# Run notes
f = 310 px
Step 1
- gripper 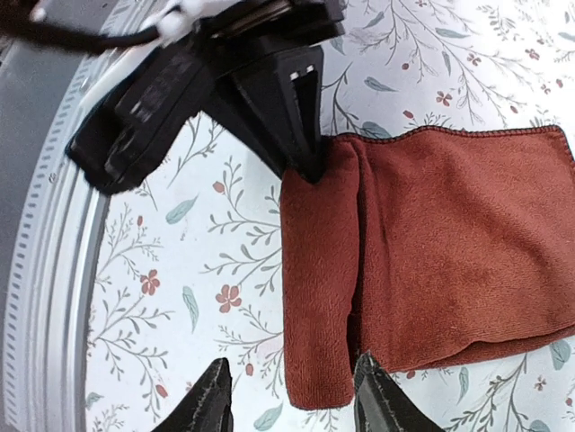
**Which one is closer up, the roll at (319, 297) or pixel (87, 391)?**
roll at (319, 297)

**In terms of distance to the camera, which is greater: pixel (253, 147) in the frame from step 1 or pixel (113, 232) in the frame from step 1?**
pixel (113, 232) in the frame from step 1

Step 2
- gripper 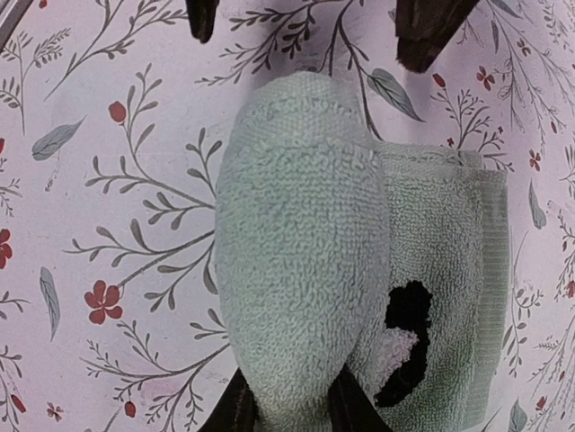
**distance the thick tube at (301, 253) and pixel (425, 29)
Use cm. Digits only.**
7.7

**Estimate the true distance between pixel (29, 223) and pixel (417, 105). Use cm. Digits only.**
18.2

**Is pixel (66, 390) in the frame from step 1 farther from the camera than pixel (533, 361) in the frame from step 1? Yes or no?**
Yes

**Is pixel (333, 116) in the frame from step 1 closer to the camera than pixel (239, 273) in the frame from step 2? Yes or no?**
No

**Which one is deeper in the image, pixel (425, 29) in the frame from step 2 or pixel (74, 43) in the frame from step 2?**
pixel (74, 43) in the frame from step 2

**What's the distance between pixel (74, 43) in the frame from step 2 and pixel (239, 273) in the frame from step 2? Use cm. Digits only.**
14.0

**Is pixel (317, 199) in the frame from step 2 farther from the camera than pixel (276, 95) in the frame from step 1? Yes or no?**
No

